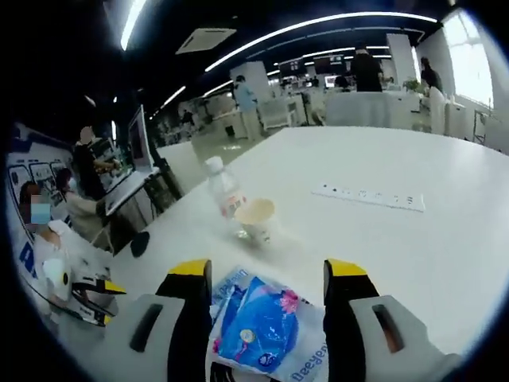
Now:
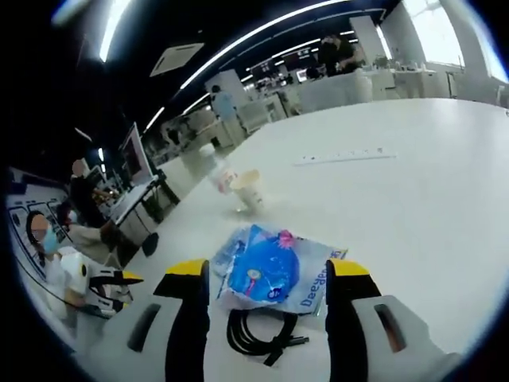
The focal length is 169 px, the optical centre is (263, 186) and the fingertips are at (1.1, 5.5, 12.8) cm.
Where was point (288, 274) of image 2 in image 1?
[285, 342]
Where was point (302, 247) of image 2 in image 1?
[306, 313]
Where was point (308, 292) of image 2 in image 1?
[301, 366]
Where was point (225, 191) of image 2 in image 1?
[228, 215]
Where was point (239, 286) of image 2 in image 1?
[230, 352]
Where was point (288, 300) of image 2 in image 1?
[279, 369]
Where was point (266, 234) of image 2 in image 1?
[268, 288]
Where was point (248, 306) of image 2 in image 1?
[236, 366]
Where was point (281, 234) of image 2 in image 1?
[285, 293]
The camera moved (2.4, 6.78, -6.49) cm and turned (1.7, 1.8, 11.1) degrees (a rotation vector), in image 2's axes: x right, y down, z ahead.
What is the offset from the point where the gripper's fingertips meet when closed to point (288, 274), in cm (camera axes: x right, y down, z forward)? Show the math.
Match in image 1: (285, 342)
Lens distortion: too large to triangulate
Estimated depth ≈ 19.7 cm
Right of the camera ≈ 3.2 cm
Down from the camera ≈ 11.5 cm
Offset = (right, down, depth) − fingertips = (3.2, 11.5, 19.7) − (1.1, 5.5, 12.8) = (2.1, 6.0, 6.9) cm
Between the fingers? no
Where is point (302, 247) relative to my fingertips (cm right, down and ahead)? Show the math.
Match in image 1: (306, 313)
Lens distortion: too large to triangulate
Estimated depth ≈ 23.3 cm
Right of the camera ≈ 5.7 cm
Down from the camera ≈ 8.9 cm
Offset = (right, down, depth) − fingertips = (5.7, 8.9, 23.3) − (1.1, 5.5, 12.8) = (4.6, 3.4, 10.5) cm
Between the fingers? no
